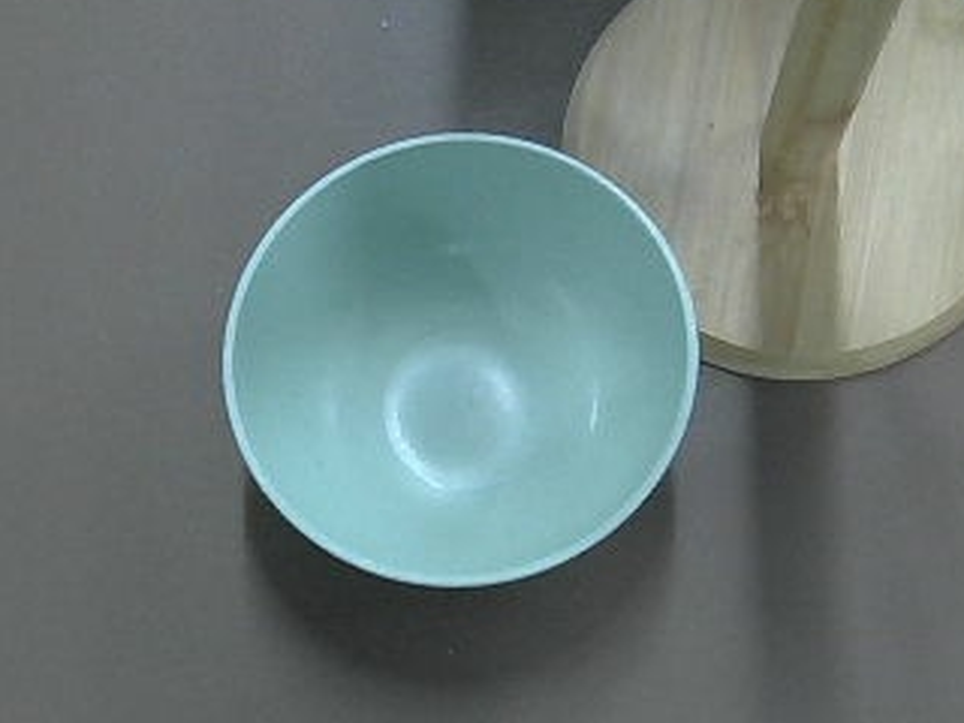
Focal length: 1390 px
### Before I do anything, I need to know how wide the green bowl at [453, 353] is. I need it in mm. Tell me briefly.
Edge to edge, the green bowl at [453, 353] spans 135 millimeters.

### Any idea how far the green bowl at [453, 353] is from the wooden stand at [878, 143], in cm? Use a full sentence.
The green bowl at [453, 353] and the wooden stand at [878, 143] sit about 15.2 centimeters from each other.

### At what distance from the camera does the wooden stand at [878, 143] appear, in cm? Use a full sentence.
The estimated depth of the wooden stand at [878, 143] from the camera is 44.6 centimeters.

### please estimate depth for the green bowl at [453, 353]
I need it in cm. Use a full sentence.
The green bowl at [453, 353] appears at a camera distance of 44.4 centimeters.

